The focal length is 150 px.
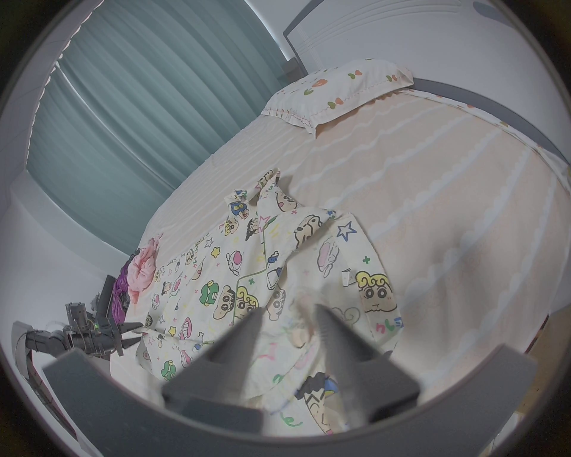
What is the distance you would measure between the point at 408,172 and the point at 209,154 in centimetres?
161.0

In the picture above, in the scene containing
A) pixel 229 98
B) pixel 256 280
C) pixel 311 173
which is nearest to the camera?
pixel 256 280

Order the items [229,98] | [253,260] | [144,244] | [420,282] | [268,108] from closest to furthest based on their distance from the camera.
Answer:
[420,282], [253,260], [268,108], [144,244], [229,98]

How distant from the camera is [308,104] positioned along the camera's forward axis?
1.098 feet

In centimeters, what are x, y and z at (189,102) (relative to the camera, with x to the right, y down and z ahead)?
(-82.2, -108.8, 95.3)

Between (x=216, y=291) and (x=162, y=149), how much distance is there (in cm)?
164.7

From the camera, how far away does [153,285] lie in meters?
0.417

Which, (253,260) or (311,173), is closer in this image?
(253,260)

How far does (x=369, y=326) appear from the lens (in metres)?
0.117

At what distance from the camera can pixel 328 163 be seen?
273mm

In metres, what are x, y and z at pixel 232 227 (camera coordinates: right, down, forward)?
(-0.106, -0.003, 0.302)

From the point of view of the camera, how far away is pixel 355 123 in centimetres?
30.5

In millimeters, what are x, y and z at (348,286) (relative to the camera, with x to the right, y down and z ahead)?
(63, 58, 143)

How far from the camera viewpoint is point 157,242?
0.632 meters

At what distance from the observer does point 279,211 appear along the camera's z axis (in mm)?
223

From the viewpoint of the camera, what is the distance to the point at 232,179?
480mm

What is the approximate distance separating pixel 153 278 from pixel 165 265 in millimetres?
130

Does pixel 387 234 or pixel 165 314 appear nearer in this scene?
pixel 387 234

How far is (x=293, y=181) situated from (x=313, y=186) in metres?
0.051

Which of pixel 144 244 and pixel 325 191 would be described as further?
pixel 144 244

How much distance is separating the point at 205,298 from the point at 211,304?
0.079ft

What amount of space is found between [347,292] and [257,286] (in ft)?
0.366

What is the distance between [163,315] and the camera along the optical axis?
293 millimetres
